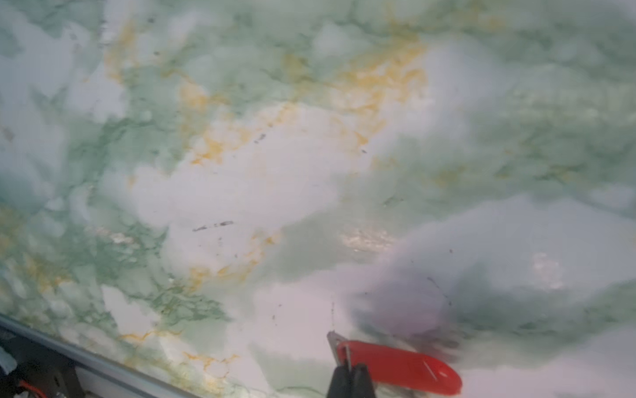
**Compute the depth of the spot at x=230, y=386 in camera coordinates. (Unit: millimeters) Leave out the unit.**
183

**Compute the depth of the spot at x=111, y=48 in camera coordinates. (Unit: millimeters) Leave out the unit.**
151

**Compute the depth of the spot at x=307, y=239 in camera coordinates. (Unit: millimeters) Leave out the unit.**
129

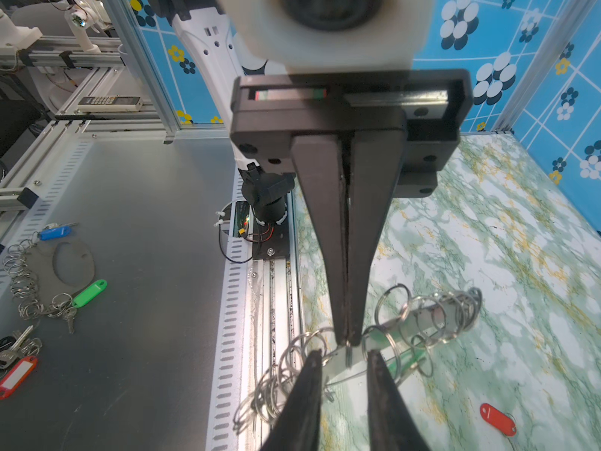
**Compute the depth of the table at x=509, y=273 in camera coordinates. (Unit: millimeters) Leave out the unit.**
452

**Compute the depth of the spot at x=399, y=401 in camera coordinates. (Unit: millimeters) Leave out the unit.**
66

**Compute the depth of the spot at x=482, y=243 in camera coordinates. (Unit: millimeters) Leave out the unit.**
494

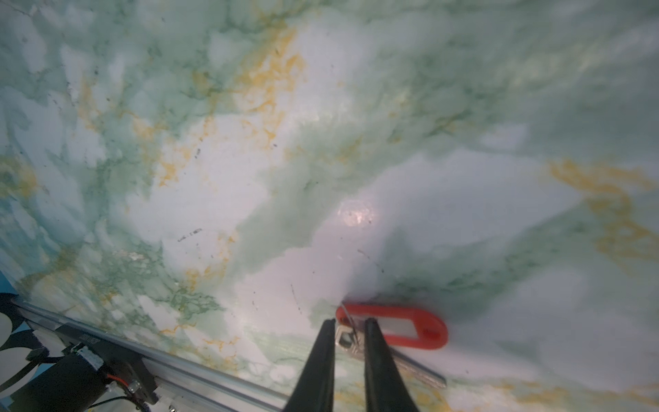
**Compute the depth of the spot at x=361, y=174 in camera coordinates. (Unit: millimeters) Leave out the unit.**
81

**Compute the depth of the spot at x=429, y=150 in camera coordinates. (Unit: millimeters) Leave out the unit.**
71

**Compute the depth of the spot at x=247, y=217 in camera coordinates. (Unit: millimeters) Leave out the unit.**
111

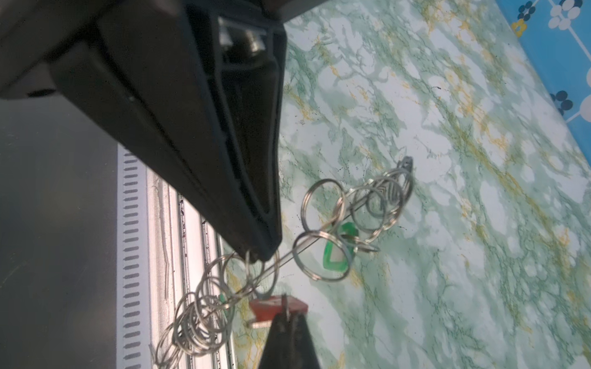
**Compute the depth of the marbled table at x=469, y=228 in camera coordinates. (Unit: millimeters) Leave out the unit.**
477

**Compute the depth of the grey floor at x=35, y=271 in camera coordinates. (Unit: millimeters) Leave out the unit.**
348

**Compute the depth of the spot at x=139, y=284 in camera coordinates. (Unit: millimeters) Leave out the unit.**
366

